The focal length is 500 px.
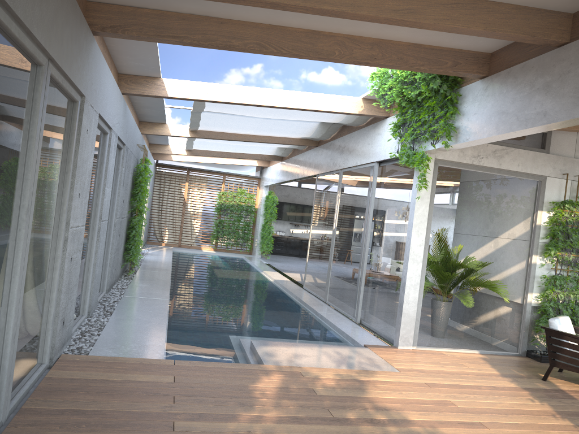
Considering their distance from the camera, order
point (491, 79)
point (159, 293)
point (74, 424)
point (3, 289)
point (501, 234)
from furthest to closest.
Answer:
point (159, 293)
point (501, 234)
point (491, 79)
point (74, 424)
point (3, 289)

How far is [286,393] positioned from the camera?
456 centimetres

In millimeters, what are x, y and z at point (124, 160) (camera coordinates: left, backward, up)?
(2758, -8391, 941)

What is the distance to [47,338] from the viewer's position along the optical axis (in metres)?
4.49

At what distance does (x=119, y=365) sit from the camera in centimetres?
477

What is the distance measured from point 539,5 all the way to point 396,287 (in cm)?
420

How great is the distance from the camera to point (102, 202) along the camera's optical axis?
21.5ft

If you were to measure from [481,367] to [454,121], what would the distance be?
3107mm

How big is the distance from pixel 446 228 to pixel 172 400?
452cm

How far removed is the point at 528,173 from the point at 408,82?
236 centimetres

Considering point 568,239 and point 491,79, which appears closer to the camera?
point 491,79

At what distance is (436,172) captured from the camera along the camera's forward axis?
273 inches

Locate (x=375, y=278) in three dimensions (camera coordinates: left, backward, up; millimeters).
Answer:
(-1392, -8094, -999)

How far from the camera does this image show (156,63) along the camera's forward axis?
21.6 feet

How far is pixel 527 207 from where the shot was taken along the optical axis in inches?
288

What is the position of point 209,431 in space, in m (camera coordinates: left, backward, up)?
(0.57, -3.59, -1.54)

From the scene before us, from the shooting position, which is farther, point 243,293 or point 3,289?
point 243,293

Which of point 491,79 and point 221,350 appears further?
point 221,350

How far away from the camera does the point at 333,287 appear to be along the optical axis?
9.84 metres

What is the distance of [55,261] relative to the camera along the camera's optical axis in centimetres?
449

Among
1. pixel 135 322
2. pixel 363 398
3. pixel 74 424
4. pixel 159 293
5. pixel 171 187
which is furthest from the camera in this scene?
pixel 171 187

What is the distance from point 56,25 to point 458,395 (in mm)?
4839

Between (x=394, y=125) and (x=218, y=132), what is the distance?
540cm
